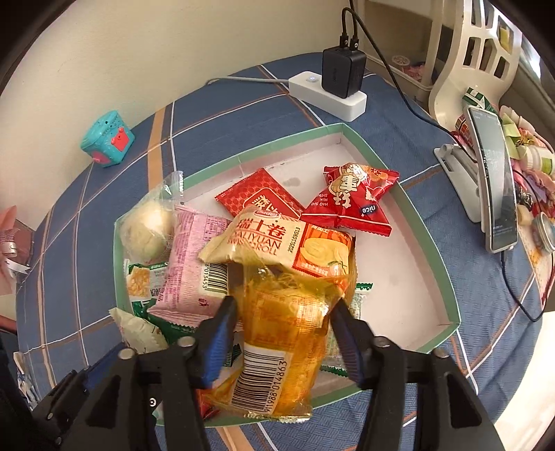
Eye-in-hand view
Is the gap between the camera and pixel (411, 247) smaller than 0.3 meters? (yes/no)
yes
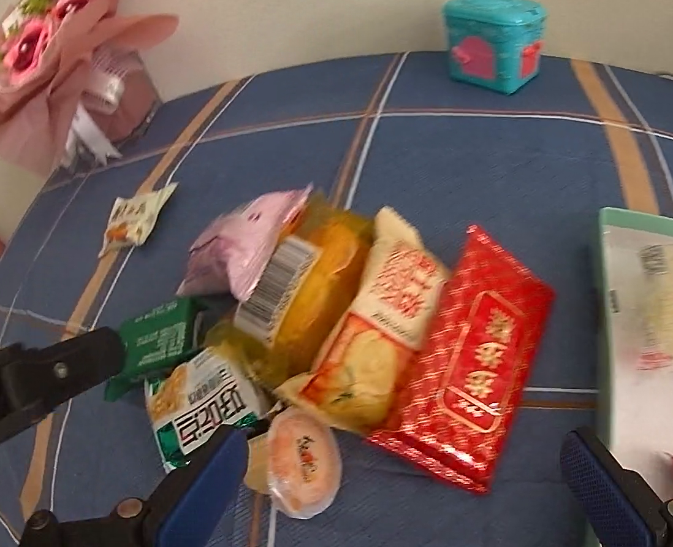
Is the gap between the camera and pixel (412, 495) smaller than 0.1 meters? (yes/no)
no
